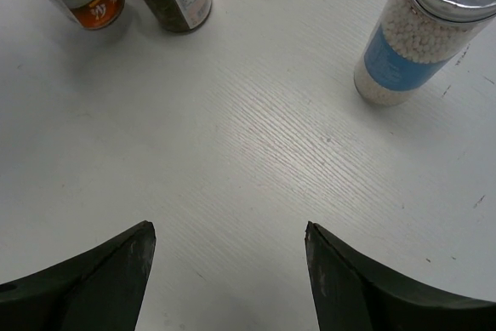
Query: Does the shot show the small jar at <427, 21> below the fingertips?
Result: No.
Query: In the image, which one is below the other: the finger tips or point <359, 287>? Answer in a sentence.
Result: In the image, point <359, 287> is below the finger tips.
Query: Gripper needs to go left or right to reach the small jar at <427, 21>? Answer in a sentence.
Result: To reach the small jar at <427, 21>, the hand has to go right.
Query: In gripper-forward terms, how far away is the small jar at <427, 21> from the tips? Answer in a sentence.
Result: To be level with the small jar at <427, 21>, the gripper must still advance 11.0 centimeters.
